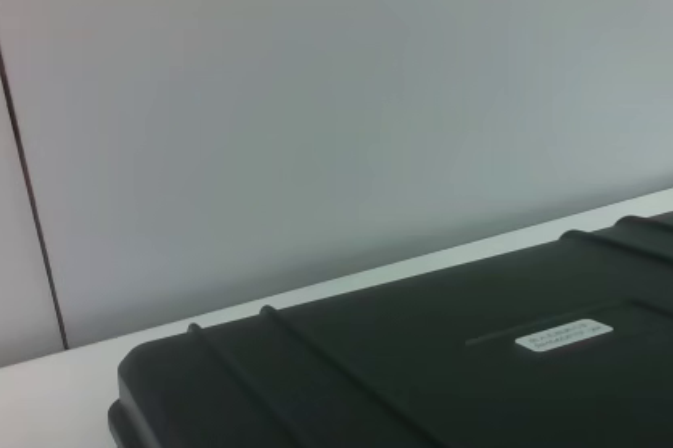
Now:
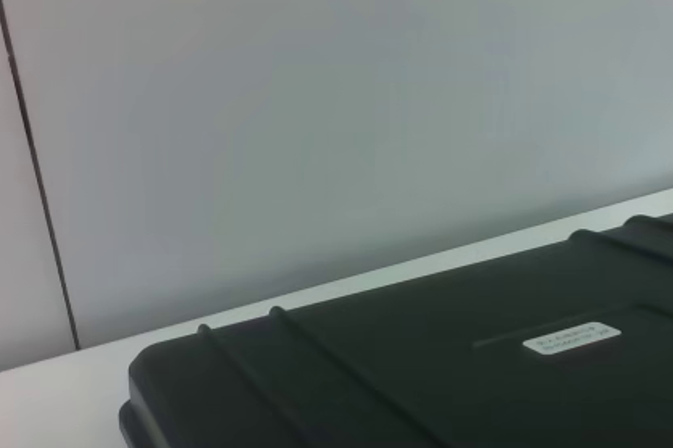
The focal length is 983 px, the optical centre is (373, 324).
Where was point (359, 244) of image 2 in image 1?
[351, 243]
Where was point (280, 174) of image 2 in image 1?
[271, 174]
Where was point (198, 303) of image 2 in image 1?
[190, 302]
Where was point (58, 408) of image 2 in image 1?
[47, 407]
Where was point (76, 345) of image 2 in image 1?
[64, 345]
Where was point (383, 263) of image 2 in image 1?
[375, 263]
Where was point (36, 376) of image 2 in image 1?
[25, 375]
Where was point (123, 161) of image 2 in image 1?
[112, 160]
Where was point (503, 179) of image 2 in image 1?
[495, 179]
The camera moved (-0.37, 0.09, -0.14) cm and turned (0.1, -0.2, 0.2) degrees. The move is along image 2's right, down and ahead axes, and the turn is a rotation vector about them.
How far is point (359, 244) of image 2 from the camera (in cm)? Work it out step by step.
In image 1: (351, 243)
Lens distortion: small
Without the rotation = (351, 243) rotated by (-0.1, 0.2, -0.2) degrees = (354, 245)
Shift in x = 354 - 359 = -5 px, too small to triangulate
Estimated depth ~ 62.0 cm
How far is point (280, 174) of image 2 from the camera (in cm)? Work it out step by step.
In image 1: (271, 174)
Lens distortion: small
Without the rotation = (271, 174) rotated by (-0.1, 0.2, -0.2) degrees = (274, 176)
Shift in x = 274 - 280 = -6 px, too small to triangulate
Estimated depth ~ 54.1 cm
